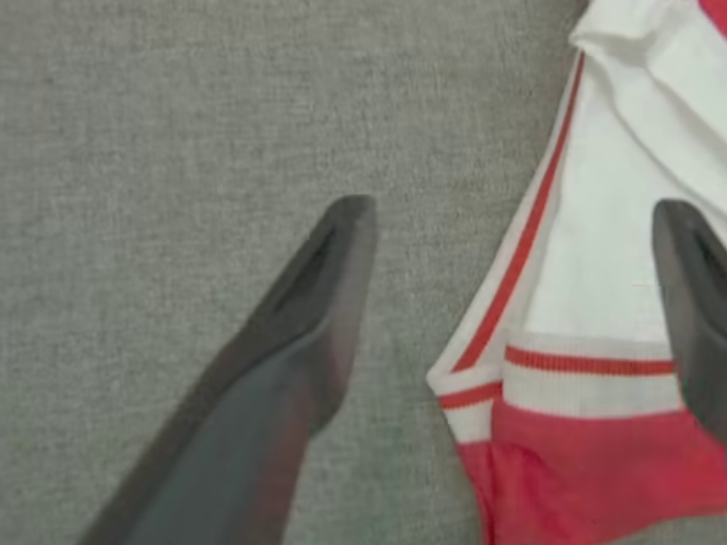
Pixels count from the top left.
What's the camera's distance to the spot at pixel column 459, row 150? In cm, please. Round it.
Along the camera's viewing axis, the spot at pixel column 459, row 150 is 18 cm out.
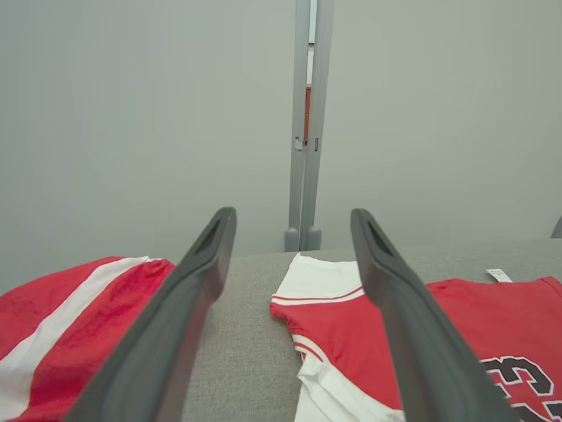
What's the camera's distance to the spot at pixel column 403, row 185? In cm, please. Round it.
Along the camera's viewing axis, the spot at pixel column 403, row 185 is 82 cm out.
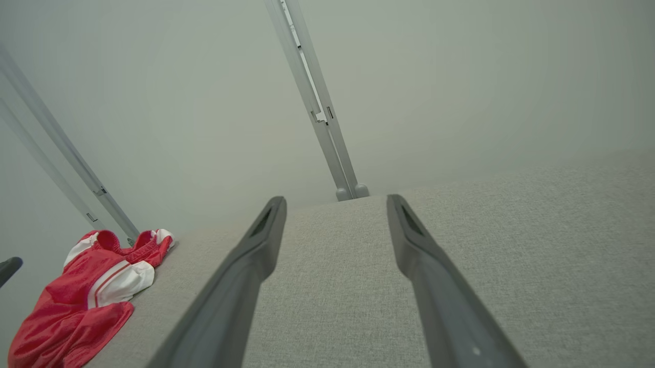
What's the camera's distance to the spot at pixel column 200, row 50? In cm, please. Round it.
Along the camera's viewing axis, the spot at pixel column 200, row 50 is 73 cm out.
